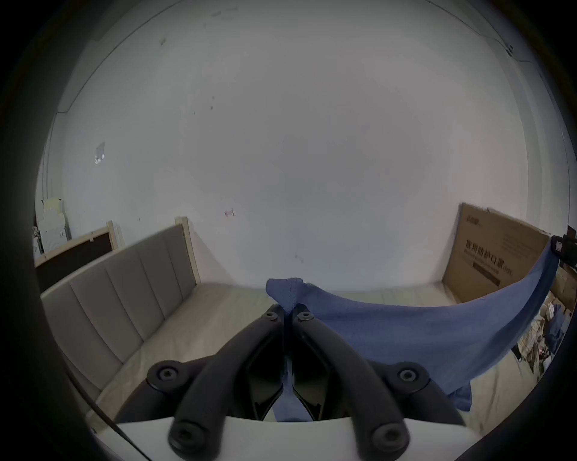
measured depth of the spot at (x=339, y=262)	794 millimeters
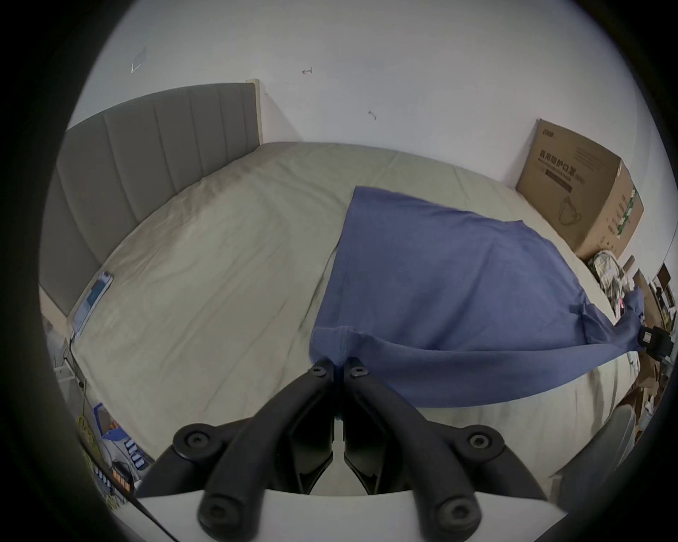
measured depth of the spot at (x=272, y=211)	370 millimeters
